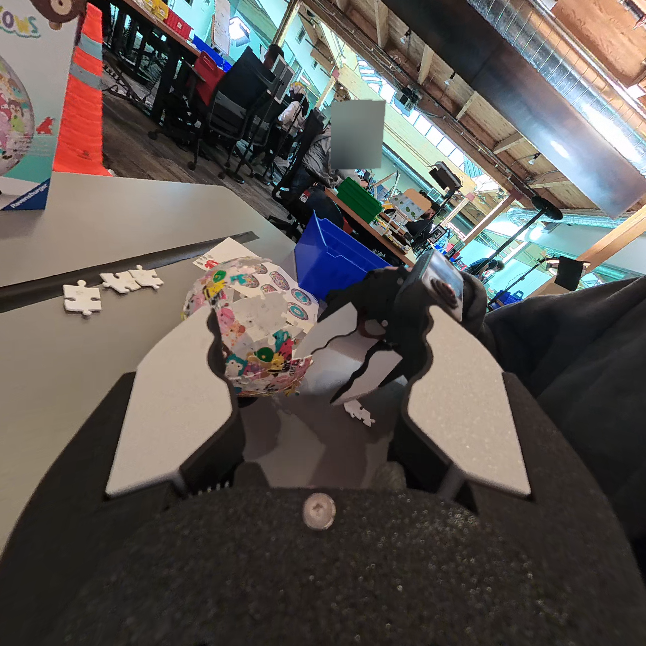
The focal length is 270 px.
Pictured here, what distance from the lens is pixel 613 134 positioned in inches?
107.57

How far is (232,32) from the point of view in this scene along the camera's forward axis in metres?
3.132

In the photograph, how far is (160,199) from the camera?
0.450 metres

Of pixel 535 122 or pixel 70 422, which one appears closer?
pixel 70 422

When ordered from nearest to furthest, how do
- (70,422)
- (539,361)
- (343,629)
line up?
1. (343,629)
2. (70,422)
3. (539,361)

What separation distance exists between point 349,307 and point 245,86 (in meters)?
2.942

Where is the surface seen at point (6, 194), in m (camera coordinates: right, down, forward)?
(-0.294, -0.119, 0.252)

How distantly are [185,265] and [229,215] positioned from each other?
10.19 inches

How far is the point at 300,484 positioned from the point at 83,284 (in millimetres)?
272

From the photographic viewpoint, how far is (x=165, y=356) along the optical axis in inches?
3.56

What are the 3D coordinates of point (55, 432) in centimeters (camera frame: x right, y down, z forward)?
(-16.9, 6.9, 17.1)

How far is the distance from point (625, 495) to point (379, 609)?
0.356 metres

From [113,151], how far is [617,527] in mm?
2633

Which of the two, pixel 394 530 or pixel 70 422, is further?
pixel 70 422

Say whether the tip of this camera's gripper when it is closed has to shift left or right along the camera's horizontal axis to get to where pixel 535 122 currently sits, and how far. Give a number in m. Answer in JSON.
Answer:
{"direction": "right", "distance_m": 2.554}

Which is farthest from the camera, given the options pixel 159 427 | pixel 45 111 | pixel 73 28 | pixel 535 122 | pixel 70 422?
pixel 535 122

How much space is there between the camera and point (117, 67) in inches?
132.53

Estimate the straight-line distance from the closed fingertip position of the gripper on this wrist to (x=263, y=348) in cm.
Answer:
7.9

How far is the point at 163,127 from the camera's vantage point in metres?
2.792

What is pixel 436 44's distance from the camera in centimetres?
316.1

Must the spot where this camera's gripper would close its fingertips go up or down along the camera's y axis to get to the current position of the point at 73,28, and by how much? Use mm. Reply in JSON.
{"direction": "up", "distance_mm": 222}

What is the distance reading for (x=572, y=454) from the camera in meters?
0.063

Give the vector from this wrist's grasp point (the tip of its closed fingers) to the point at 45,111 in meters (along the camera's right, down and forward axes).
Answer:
(-0.238, -0.173, 0.091)

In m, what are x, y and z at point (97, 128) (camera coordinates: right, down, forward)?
(-1.136, -0.983, 1.366)

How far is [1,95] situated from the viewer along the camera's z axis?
0.206 m

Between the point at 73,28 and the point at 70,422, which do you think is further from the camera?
the point at 73,28

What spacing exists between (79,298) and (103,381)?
0.288 feet
